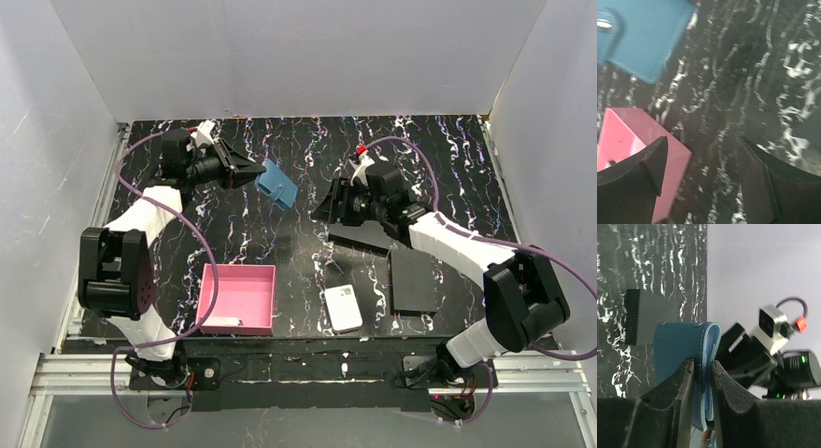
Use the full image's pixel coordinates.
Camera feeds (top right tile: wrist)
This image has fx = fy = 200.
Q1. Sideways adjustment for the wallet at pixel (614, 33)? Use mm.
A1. From here, 57 millimeters to the left.

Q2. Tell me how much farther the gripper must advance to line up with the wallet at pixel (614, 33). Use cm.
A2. Something like 5.8 centimeters.

